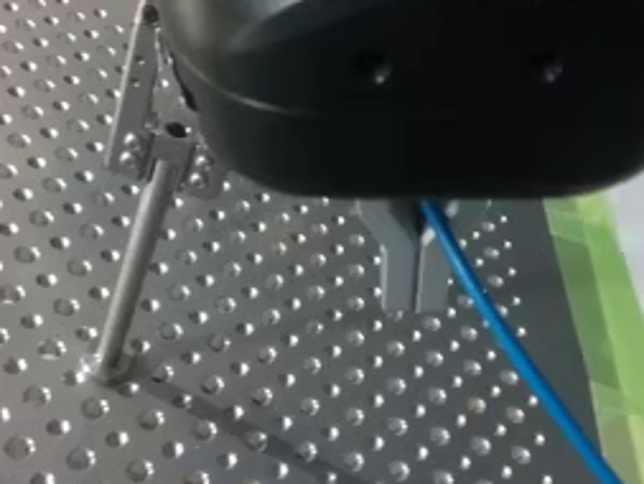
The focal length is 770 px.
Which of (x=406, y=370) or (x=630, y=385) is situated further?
(x=630, y=385)

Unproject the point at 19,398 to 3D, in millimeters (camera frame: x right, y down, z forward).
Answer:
(-106, 55, 277)

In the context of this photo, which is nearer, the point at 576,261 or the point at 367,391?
the point at 367,391

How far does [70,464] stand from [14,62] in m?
0.205

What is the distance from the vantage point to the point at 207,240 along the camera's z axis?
35.3 centimetres

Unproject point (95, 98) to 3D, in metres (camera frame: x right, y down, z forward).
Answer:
(-0.110, -0.070, 0.385)

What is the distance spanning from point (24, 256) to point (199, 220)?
77 mm

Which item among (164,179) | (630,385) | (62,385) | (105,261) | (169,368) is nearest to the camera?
(164,179)

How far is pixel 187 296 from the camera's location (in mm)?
332

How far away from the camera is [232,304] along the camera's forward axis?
0.336 meters

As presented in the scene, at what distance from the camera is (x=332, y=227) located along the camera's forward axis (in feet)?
1.266

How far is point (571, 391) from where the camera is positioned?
373 millimetres

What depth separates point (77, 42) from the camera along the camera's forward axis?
0.406m

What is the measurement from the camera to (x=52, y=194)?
339 mm

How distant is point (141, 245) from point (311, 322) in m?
0.119

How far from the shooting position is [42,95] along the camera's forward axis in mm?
372

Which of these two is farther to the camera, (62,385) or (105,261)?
(105,261)

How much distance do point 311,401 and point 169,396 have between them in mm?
59

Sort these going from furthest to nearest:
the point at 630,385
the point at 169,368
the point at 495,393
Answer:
the point at 630,385 → the point at 495,393 → the point at 169,368

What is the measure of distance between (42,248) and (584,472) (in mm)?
254

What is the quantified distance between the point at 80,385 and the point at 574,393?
229 mm

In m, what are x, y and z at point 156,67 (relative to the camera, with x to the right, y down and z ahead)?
(-0.041, -0.044, 0.197)

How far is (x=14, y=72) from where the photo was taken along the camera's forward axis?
0.376m
